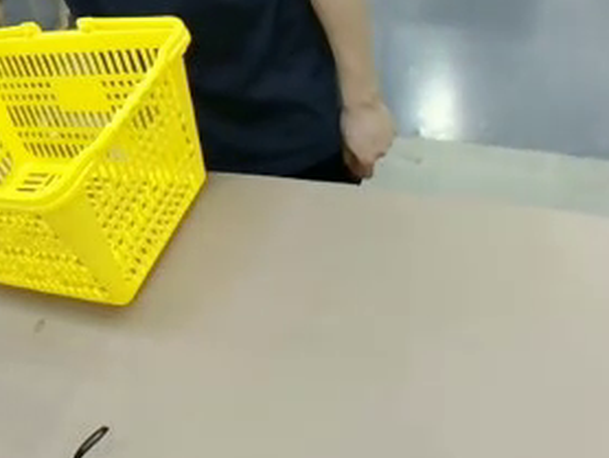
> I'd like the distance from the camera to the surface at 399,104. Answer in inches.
96.2in
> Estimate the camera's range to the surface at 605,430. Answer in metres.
0.561m
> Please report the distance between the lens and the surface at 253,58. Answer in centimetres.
97.1cm
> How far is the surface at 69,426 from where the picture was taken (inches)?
26.7in
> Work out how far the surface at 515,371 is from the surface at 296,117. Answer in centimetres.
52.3cm
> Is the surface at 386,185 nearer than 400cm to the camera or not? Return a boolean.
True
